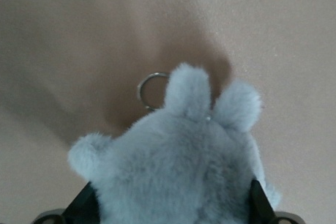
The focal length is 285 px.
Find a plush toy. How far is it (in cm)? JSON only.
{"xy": [175, 170], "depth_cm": 12.8}
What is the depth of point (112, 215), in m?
0.126
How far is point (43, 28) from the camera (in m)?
0.133
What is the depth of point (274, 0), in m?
0.145
